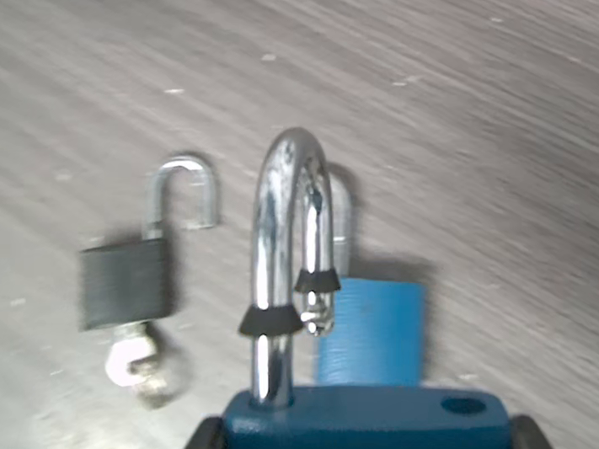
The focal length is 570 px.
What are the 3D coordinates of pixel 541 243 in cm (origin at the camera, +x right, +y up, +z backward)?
(8.8, -0.6, -20.2)

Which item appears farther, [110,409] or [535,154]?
[110,409]

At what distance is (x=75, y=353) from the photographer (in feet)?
0.80

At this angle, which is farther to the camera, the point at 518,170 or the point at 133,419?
the point at 133,419

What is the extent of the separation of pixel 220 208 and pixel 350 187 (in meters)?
0.05

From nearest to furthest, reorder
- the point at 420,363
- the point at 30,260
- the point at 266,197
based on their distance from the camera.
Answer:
the point at 266,197, the point at 420,363, the point at 30,260

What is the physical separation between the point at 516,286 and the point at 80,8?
0.22 metres

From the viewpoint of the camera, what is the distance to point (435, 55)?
0.708 feet

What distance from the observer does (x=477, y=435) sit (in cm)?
8.6

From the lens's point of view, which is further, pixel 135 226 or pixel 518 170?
pixel 135 226

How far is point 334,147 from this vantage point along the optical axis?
224 millimetres

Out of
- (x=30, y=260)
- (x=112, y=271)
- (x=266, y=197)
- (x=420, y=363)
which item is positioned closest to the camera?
(x=266, y=197)

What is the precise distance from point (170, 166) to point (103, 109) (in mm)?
42

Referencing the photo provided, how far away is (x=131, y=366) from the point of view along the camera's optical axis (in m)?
0.23

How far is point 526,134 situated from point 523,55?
0.099 ft

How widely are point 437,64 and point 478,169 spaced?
43 millimetres

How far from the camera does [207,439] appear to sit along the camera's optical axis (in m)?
0.10

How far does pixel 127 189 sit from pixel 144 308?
0.05 m

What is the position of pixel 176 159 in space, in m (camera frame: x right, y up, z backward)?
(-0.049, 0.026, -0.237)

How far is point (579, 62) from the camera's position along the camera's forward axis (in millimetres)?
202

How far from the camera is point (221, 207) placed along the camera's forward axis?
9.19 inches

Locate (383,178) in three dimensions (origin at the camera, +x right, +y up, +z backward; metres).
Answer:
(0.033, 0.017, -0.218)

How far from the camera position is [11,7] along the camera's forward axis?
266 mm
